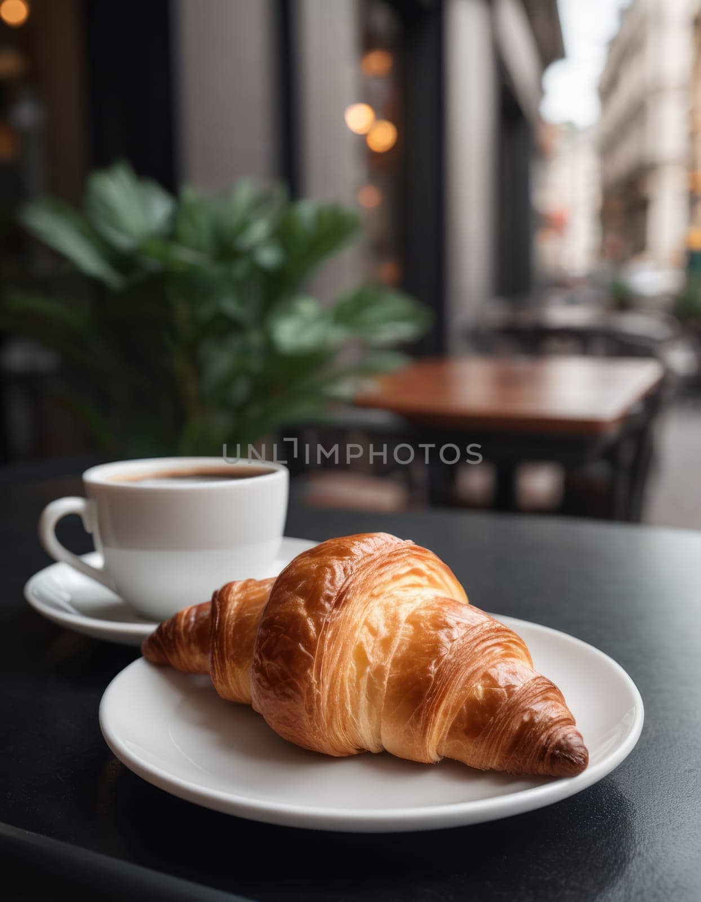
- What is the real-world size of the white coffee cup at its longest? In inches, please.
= 4.3
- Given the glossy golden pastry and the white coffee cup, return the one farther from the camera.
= white coffee cup
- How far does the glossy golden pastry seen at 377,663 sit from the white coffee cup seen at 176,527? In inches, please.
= 6.1
